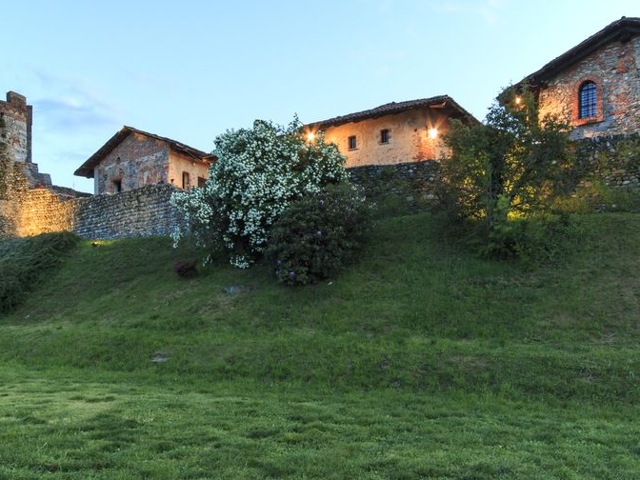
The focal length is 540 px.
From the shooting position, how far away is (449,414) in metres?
8.37

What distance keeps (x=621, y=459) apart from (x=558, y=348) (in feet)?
16.9

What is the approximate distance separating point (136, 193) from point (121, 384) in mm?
16667

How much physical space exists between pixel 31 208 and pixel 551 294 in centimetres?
2810

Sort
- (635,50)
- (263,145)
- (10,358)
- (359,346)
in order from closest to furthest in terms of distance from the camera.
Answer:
(359,346), (10,358), (263,145), (635,50)

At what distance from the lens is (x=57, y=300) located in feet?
66.6

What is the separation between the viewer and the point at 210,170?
64.8 feet

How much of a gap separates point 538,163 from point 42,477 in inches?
581

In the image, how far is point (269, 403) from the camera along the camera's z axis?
29.7 ft

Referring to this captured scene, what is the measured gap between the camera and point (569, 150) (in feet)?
53.3

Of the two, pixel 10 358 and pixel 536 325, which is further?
pixel 10 358

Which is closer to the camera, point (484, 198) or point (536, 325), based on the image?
point (536, 325)

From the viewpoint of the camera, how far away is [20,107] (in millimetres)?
30558

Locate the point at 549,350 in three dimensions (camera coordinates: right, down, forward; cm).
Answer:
(456, 218, 1085)

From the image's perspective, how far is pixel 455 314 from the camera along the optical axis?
13.1 meters

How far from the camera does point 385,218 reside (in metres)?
20.2

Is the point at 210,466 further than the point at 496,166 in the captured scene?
No

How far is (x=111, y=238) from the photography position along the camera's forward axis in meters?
26.8

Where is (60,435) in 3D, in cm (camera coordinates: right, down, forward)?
(-322, 242, 683)

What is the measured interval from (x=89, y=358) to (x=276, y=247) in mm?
5958

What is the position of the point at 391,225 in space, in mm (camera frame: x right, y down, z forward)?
(2517, -533, 18852)

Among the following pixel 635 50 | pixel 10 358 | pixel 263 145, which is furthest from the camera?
pixel 635 50

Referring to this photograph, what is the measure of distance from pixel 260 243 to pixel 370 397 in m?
9.30
